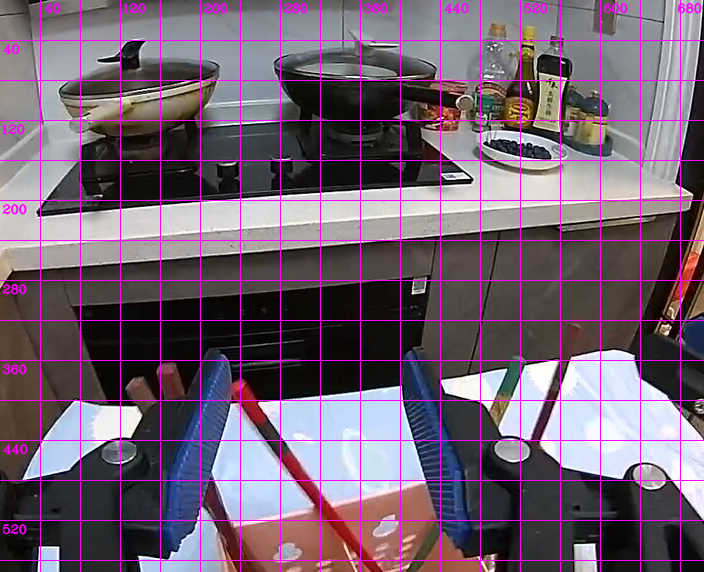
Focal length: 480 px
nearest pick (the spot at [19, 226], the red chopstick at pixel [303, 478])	The red chopstick at pixel [303, 478].
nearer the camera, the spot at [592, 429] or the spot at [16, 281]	The spot at [592, 429].
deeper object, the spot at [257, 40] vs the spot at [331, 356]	The spot at [257, 40].
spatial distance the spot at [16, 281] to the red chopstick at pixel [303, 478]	25.2 inches.
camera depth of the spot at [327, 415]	17.3 inches.
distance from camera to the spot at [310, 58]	33.1 inches.
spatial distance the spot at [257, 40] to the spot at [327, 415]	36.8 inches.
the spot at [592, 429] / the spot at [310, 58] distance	30.9 inches.
